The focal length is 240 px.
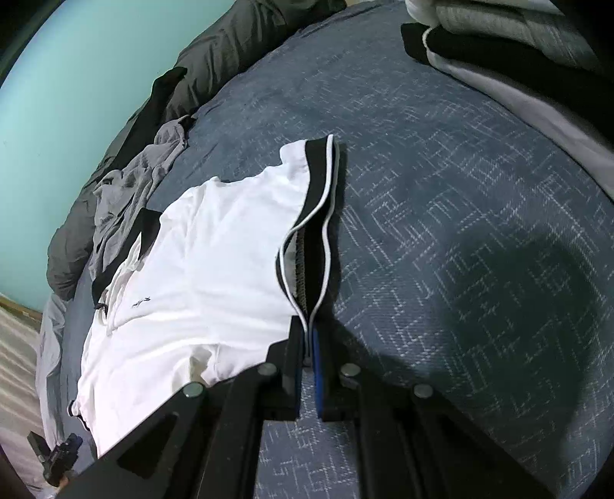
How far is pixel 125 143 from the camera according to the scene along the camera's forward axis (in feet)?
1.722

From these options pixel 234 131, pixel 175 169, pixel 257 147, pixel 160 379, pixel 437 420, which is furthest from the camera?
pixel 175 169

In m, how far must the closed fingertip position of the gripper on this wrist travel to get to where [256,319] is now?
0.032

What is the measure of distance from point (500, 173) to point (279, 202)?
146mm

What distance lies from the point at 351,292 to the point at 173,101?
2.416 feet

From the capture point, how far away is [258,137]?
0.809 ft

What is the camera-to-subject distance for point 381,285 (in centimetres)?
10.8

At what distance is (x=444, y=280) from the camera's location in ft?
0.293

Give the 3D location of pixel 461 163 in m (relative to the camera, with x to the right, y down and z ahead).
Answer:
(0.085, -0.055, 0.101)

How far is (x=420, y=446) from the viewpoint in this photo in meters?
0.047

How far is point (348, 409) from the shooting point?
0.065 metres

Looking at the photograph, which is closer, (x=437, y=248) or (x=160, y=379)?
(x=437, y=248)

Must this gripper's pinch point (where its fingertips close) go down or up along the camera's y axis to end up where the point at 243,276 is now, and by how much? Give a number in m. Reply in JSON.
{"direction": "up", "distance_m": 0.027}

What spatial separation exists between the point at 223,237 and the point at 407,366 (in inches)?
6.36

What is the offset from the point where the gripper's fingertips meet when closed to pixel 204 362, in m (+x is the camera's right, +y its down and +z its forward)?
(-0.073, 0.034, 0.016)

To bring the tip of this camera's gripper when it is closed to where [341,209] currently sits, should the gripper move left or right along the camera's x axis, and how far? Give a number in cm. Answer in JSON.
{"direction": "right", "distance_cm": 2.0}

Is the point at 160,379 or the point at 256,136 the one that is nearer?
the point at 160,379

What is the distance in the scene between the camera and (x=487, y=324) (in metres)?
0.071

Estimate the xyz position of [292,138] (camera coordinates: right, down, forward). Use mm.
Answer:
(-13, -119, 204)

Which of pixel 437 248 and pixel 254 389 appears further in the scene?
pixel 437 248

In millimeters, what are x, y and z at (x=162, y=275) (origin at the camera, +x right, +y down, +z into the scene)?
(-160, 14, 227)

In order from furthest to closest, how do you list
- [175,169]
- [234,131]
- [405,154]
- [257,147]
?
[175,169], [234,131], [257,147], [405,154]

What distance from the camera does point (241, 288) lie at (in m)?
0.150

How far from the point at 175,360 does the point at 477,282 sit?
8.13 inches

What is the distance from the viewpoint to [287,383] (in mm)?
76

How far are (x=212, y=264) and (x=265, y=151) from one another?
5.07 inches
